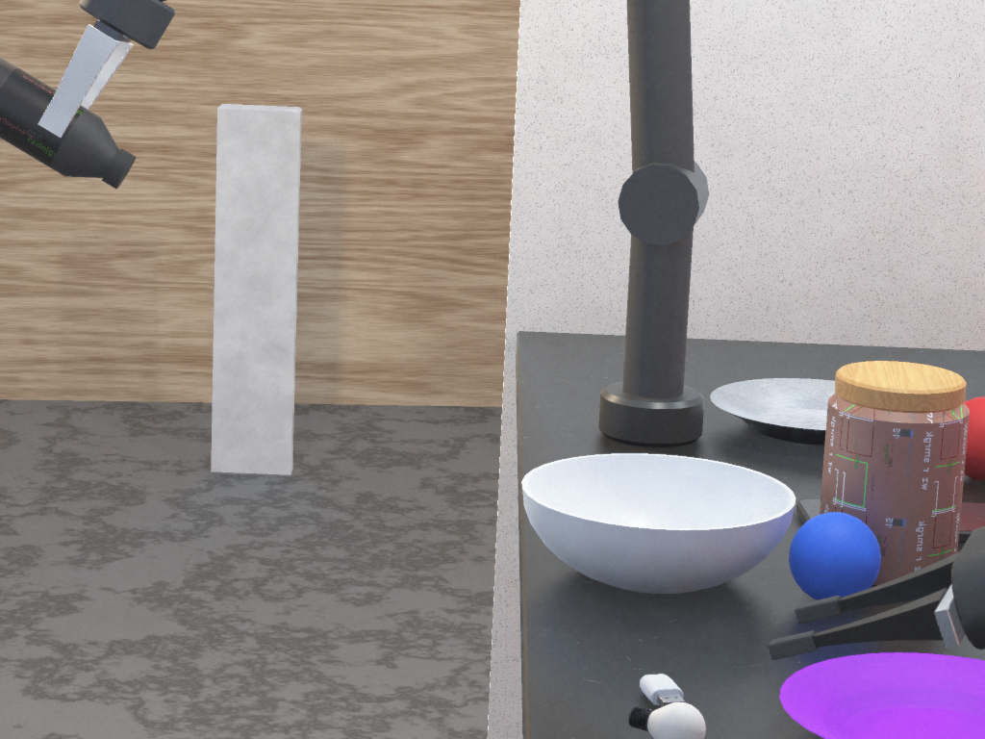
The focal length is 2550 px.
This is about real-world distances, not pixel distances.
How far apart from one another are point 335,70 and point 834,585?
3150 mm

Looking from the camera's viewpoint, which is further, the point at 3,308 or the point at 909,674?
the point at 3,308

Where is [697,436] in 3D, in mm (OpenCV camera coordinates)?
(157, 51, 1953)

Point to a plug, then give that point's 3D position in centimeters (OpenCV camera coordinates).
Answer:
(661, 690), at (9.2, 17.6, 139.7)

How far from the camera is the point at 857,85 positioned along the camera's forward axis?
2264 millimetres

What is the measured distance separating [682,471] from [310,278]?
3032 millimetres

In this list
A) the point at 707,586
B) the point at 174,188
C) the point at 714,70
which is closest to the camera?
the point at 707,586

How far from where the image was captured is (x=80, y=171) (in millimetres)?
2001

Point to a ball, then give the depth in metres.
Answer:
[834, 556], 1.557 metres

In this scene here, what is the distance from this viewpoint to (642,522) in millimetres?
1686

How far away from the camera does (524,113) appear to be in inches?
89.40

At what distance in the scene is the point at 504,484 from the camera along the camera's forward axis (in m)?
2.350

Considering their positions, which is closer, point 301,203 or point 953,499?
point 953,499

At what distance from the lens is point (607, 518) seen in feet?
5.518

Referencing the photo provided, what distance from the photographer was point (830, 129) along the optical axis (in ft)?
7.457

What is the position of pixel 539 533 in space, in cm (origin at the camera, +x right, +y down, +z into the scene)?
(2.9, 10.2, 159.3)

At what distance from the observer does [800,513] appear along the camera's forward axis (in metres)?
1.763

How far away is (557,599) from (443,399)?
3.196m

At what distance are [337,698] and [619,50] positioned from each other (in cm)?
126.3
